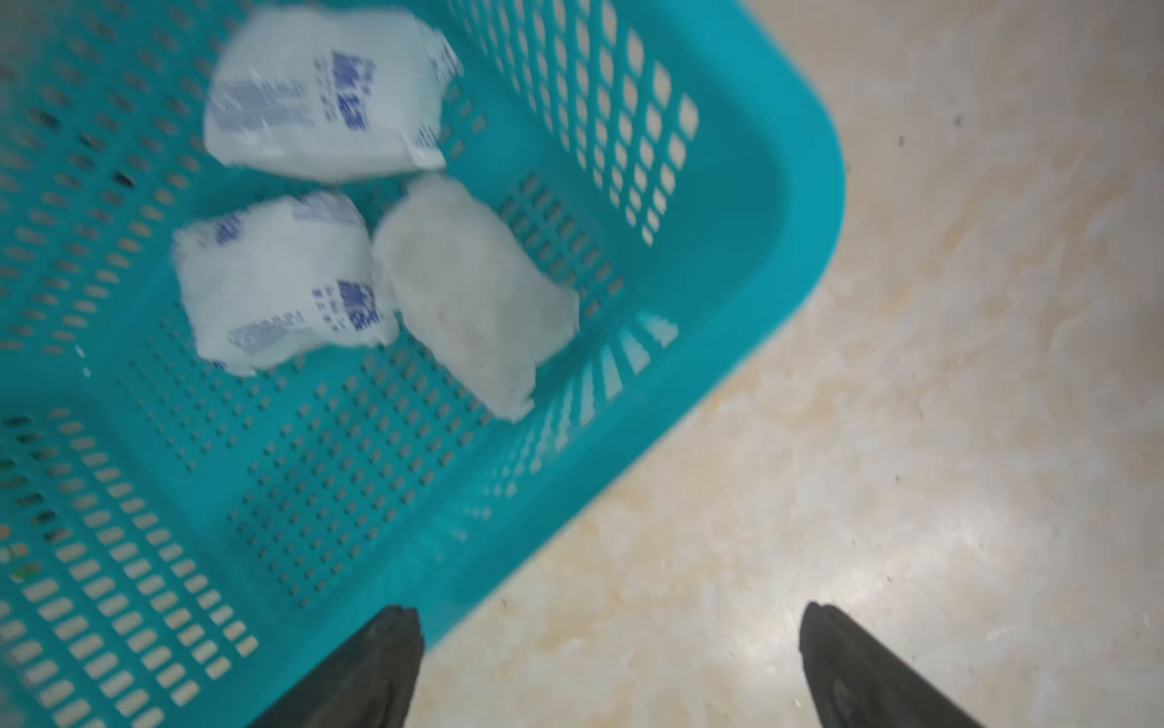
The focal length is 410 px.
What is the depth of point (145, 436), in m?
0.23
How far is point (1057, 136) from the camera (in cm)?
16.6
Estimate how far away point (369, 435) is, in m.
0.21
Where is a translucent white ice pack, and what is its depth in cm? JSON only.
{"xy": [329, 84], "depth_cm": 15.8}
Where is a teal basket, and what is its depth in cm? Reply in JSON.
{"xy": [224, 514], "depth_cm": 22.8}
